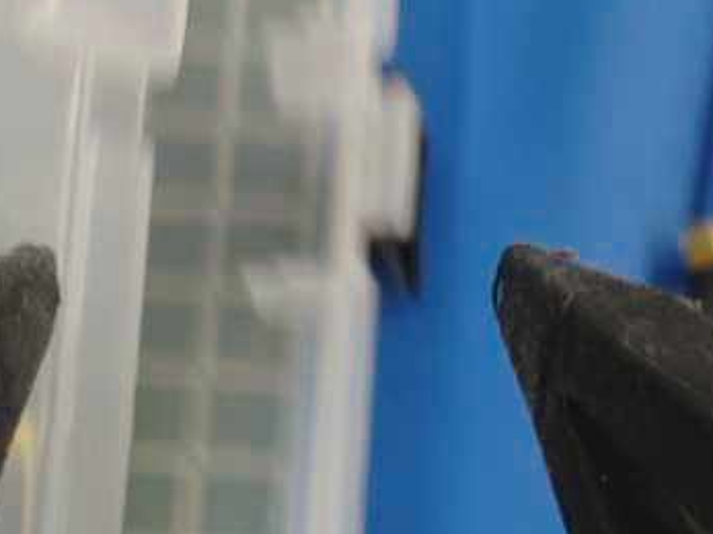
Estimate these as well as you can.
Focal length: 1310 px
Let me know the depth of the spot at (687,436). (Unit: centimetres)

Approximately 10.9 cm

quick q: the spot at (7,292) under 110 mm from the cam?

No

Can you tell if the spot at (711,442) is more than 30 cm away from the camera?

No

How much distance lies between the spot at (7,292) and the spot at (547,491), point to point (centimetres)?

Approximately 23.0 cm

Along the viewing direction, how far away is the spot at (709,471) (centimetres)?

Approximately 10.5 cm

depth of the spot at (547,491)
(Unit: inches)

Approximately 13.8 in

